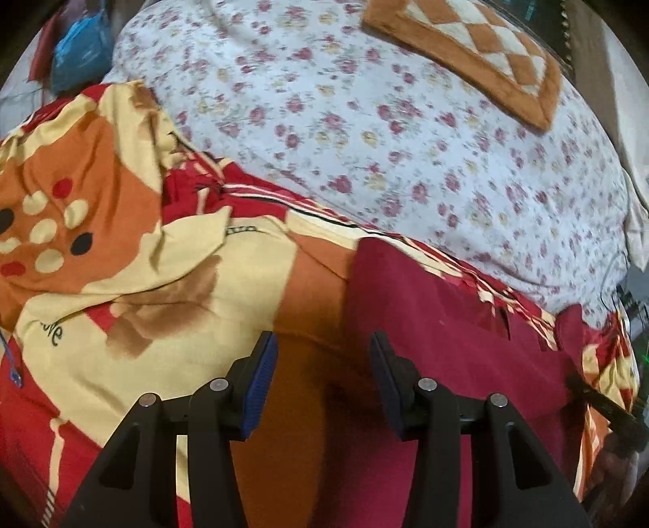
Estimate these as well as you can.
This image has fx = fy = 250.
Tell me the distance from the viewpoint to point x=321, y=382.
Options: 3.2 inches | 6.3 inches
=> 6.3 inches
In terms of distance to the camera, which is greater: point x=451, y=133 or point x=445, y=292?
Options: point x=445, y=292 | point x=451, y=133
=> point x=451, y=133
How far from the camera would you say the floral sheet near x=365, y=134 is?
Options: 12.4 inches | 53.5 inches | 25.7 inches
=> 12.4 inches
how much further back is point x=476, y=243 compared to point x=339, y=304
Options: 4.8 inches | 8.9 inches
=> 4.8 inches
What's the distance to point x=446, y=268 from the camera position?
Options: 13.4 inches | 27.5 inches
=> 13.4 inches
